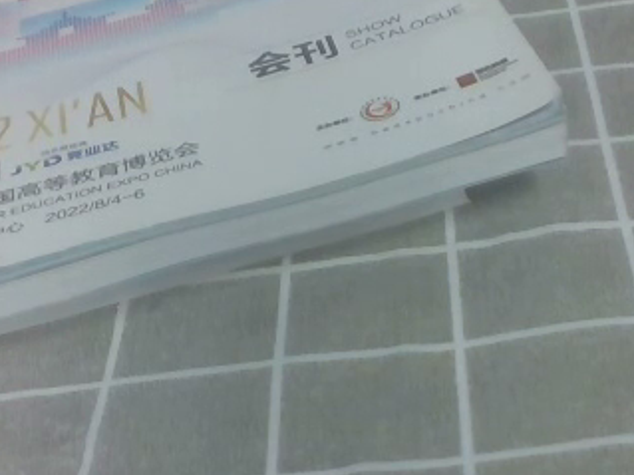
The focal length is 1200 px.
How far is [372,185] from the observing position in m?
0.32

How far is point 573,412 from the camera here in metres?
0.27

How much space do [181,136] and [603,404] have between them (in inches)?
5.62

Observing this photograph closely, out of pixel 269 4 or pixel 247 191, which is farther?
pixel 269 4

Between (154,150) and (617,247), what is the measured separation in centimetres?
13.0

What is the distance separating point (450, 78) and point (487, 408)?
0.10 m

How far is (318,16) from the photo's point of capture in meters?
0.38

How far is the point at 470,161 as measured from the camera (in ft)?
1.06

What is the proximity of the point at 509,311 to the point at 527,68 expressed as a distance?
72mm

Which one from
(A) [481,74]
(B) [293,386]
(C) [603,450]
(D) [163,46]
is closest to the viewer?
(C) [603,450]

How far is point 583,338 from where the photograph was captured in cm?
29.0

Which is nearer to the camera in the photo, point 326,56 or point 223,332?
point 223,332

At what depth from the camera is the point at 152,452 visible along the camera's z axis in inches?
11.41

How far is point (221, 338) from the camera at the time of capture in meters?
0.32

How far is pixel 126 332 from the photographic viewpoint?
0.33 meters

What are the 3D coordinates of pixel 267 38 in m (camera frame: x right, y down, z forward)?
(-0.015, -0.061, 0.373)

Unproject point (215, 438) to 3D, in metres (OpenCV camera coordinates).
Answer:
(-0.025, 0.049, 0.289)

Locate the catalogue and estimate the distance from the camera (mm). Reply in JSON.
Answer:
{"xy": [171, 58], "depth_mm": 374}
